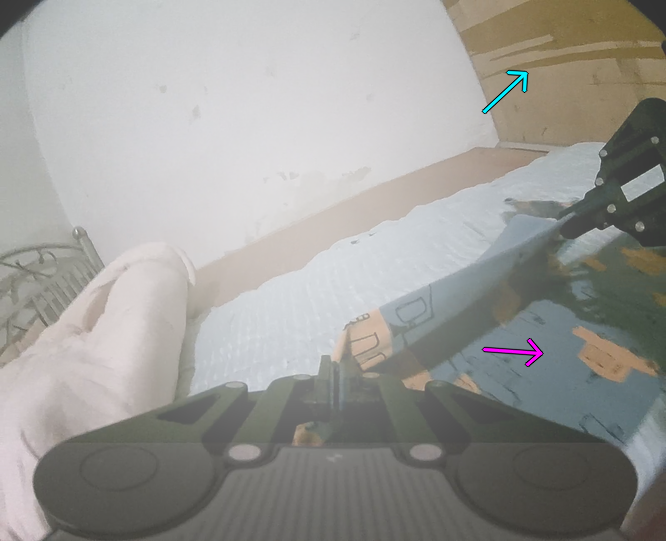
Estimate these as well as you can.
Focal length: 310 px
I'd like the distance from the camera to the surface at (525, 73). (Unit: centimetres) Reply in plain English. Looking through the camera, the surface at (525, 73) is about 83.7 cm away.
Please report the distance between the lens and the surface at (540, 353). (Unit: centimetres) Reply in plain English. In camera coordinates, the surface at (540, 353) has a depth of 21.9 cm.
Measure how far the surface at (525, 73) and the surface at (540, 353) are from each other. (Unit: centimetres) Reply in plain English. The segment joining the surface at (525, 73) and the surface at (540, 353) has a length of 125.9 cm.
